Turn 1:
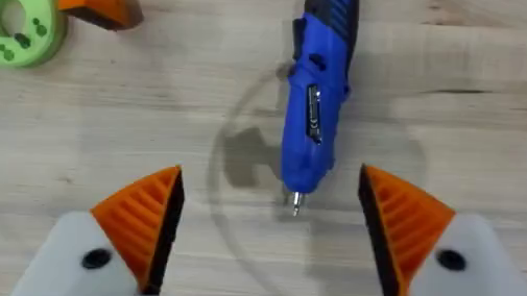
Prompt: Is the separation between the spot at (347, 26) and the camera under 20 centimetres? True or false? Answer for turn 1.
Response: False.

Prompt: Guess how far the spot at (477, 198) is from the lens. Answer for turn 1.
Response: 36.6 centimetres.

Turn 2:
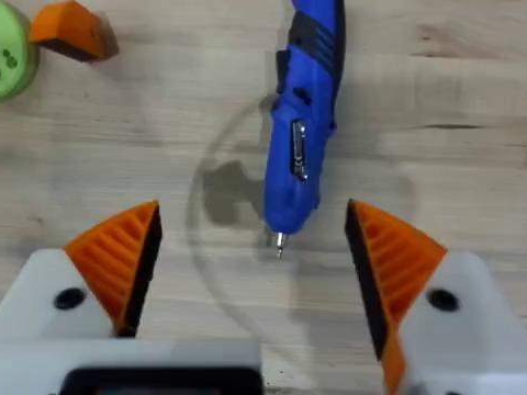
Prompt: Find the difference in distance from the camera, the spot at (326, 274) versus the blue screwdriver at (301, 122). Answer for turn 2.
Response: 6.4 centimetres.

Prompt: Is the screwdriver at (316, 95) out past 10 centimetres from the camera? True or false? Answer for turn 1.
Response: True.

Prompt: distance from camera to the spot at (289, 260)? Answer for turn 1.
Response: 38.2 centimetres.

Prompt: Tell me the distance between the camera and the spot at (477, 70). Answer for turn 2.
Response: 35.3 centimetres.

